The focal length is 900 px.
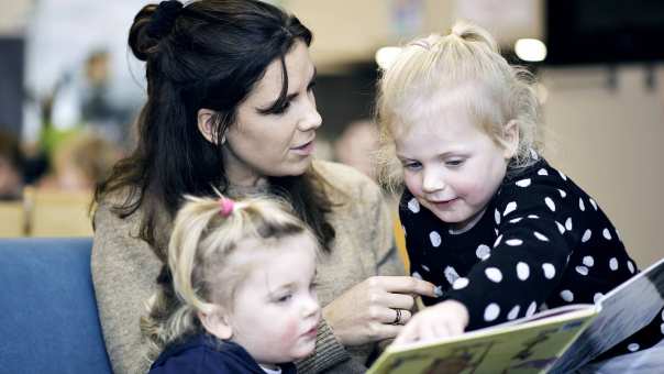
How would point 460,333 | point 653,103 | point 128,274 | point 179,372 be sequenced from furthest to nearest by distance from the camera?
point 653,103 > point 128,274 > point 179,372 > point 460,333

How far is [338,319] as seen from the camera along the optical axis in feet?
5.20

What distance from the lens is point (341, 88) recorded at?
4.88 m

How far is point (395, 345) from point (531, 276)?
0.86 feet

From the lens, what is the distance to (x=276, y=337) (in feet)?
4.33

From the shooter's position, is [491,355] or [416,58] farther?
[416,58]

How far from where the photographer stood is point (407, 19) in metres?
4.80

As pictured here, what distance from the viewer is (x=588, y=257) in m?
1.45

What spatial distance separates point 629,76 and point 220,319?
3025 mm

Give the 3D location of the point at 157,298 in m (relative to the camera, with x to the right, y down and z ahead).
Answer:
(-0.28, 0.18, 1.47)

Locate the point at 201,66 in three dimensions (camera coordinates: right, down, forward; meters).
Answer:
(-0.24, -0.22, 1.66)

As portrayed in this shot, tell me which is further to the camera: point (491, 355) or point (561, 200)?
point (561, 200)

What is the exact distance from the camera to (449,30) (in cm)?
160

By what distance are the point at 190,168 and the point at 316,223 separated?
0.27m

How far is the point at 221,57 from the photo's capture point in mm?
1644

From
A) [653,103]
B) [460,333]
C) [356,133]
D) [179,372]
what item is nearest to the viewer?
[460,333]

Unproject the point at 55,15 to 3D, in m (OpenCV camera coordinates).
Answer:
(-1.60, -0.99, 5.21)

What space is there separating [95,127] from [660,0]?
309 centimetres

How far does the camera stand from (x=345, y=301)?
1573 millimetres

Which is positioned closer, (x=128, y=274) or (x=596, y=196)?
(x=128, y=274)

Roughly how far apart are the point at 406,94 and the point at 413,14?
134 inches

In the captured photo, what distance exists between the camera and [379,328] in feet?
4.98

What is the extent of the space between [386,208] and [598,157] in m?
2.27
